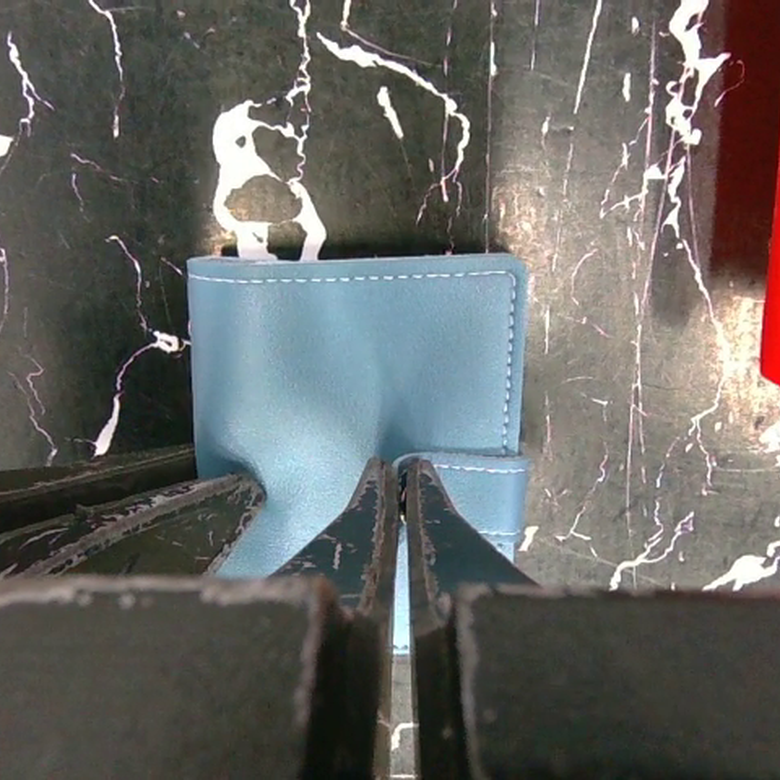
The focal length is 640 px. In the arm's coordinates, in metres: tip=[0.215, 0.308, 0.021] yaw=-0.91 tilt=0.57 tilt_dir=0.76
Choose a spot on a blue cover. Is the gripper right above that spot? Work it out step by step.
Blue cover: at (330, 364)
Spot straight below the gripper: (408, 448)
Error right in the image: about -0.018 m
Error up in the image: about 0.026 m
Image right, in the arm's axes = (cos(yaw), sin(yaw)) = (cos(-0.91), sin(-0.91)) = (0.614, -0.790)
Image up, in the arm's axes = (-sin(yaw), cos(yaw)) = (0.790, 0.614)
Move = error right * image right + error up * image up = -0.018 * (0.614, -0.790) + 0.026 * (0.790, 0.614) = (0.009, 0.030) m
Goal = tip + move = (0.215, 0.308) + (0.009, 0.030) = (0.224, 0.338) m
Distance to move = sqrt(0.009^2 + 0.030^2) = 0.031 m
Lined up (within 0.02 m)? 0.031 >= 0.02, so no
